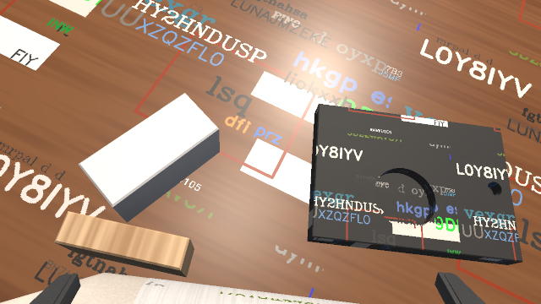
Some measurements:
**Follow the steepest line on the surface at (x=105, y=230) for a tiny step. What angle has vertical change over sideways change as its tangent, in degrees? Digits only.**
0

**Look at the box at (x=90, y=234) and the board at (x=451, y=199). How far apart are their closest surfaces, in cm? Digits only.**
5

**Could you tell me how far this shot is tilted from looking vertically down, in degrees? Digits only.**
25

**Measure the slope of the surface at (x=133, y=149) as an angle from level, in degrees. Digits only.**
0

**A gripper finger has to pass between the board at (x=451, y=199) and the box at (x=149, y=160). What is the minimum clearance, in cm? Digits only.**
5

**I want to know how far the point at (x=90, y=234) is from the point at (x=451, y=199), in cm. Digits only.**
17

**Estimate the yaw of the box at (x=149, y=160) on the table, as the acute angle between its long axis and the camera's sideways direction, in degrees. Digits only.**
43

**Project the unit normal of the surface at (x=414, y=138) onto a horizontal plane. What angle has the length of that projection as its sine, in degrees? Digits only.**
0

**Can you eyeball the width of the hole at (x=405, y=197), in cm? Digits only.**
3

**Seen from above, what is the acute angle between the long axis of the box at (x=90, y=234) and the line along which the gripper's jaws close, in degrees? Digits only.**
12

